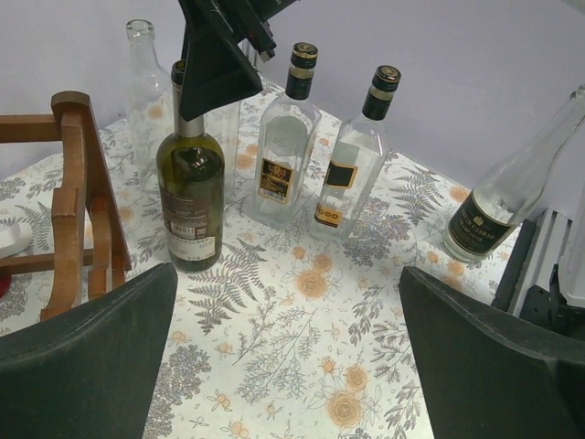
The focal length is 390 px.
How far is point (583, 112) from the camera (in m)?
0.44
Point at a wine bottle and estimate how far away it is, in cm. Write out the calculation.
Pixel: (502, 200)
Opposite edges: (506, 158), (542, 191)
Apparent span = √((542 − 506)² + (191 − 158)²) = 49 px
Actual span ≈ 6.4 cm
Distance from the camera = focal length × actual span ÷ apparent span = 390 × 6.4 ÷ 49 = 50.9 cm
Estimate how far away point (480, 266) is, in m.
0.64
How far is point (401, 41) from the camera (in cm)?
73.0
